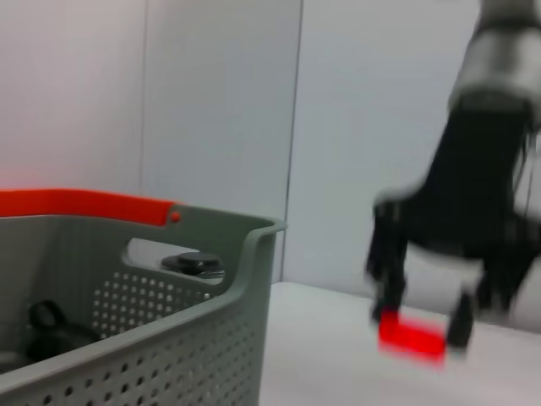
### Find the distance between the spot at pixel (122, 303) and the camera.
18.7 in.

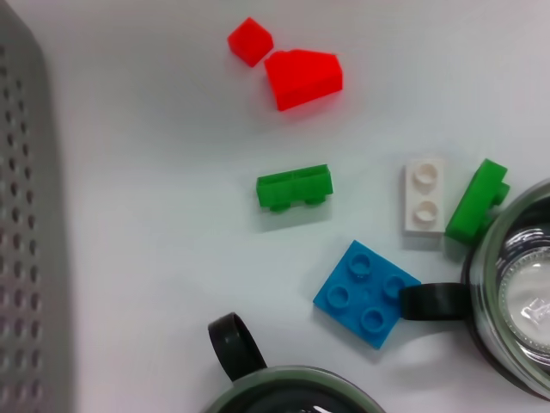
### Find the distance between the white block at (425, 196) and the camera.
8.6 in.

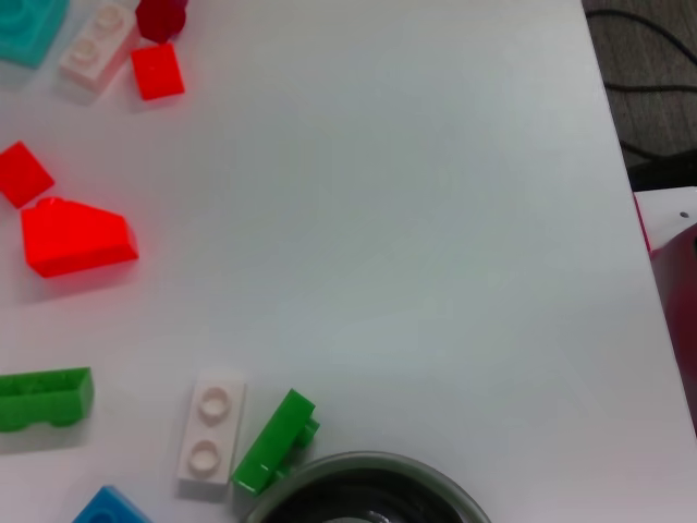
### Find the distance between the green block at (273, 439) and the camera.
8.0 in.

